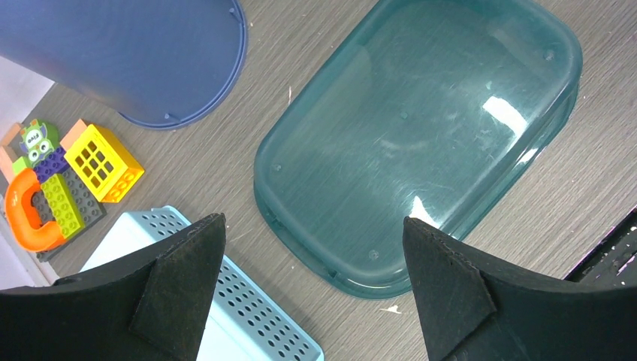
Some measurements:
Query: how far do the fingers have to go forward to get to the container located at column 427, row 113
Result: 22.8 cm
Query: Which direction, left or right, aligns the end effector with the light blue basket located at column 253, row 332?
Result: Left
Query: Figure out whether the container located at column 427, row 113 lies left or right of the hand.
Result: Right
